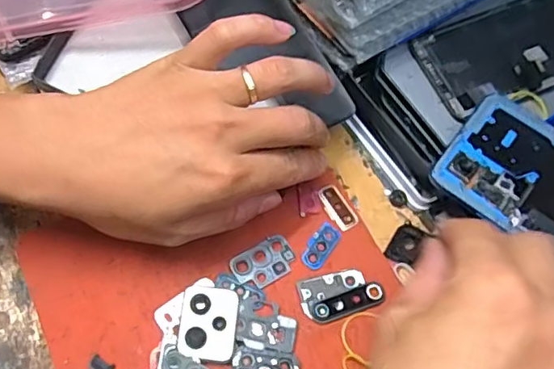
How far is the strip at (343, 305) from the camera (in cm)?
31.7
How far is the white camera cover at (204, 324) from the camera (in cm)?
31.1
